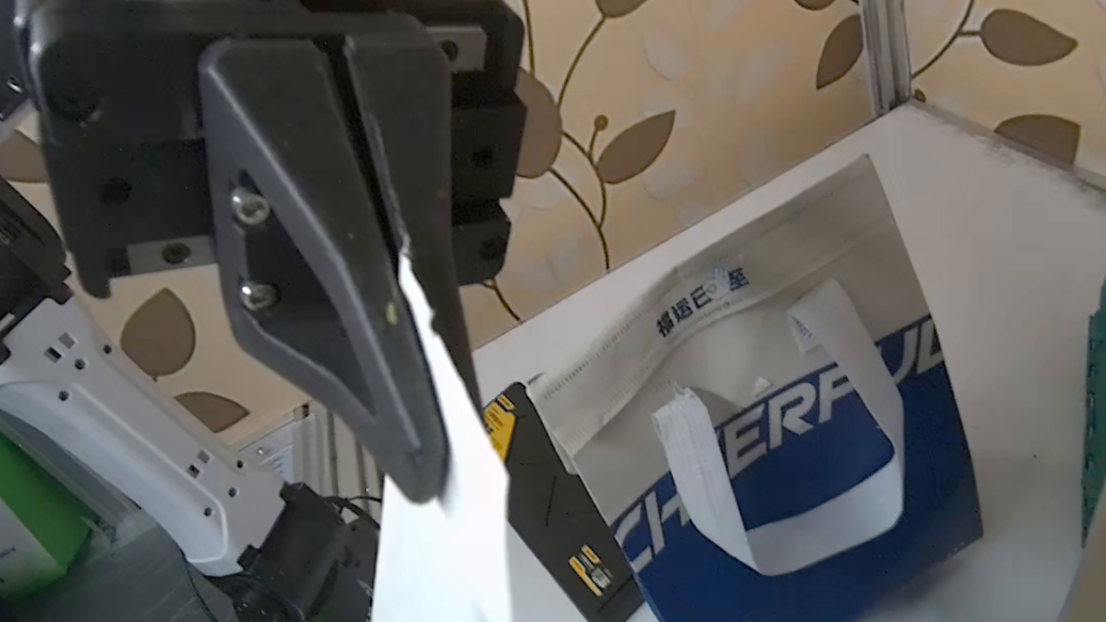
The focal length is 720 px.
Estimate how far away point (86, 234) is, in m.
0.17
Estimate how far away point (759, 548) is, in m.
0.37
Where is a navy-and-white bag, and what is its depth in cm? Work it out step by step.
Pixel: (758, 418)
Edges: (615, 534), (939, 344)
Size in pixels = √((939 - 615)² + (534 - 344)²) = 376 px
Actual size ≈ 18.7 cm
Depth = focal length × actual size / size in pixels = 720 × 18.7 / 376 = 35.8 cm
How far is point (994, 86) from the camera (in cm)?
74.1
